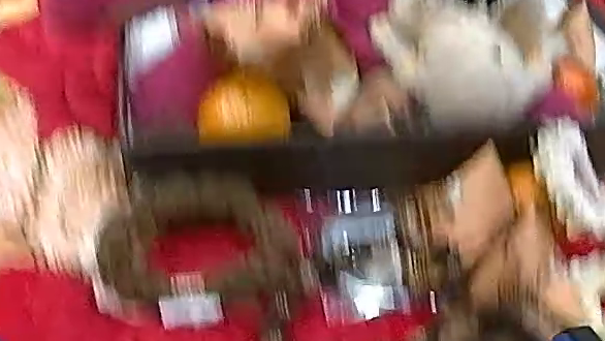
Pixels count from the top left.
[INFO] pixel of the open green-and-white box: Not in view
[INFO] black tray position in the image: (403, 159)
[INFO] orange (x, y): (243, 107)
